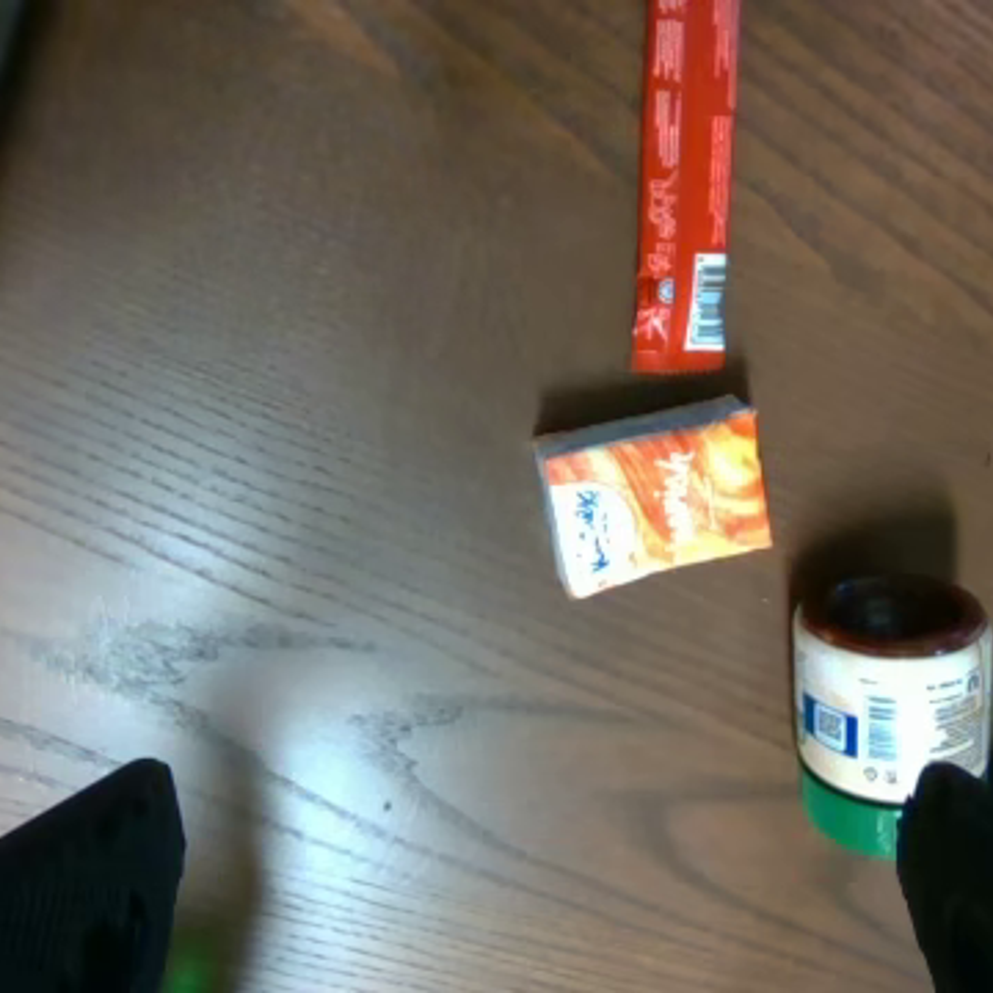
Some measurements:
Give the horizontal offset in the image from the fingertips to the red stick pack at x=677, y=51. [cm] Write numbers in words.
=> five centimetres right
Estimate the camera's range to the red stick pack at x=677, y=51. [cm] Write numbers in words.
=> twenty-eight centimetres
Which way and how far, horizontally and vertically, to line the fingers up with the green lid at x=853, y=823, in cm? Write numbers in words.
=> twelve centimetres right and seventeen centimetres down
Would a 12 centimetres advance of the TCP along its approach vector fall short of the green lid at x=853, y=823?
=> yes
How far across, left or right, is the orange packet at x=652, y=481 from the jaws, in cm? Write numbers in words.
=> four centimetres right
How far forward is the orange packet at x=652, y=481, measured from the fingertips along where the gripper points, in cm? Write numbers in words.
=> twenty centimetres
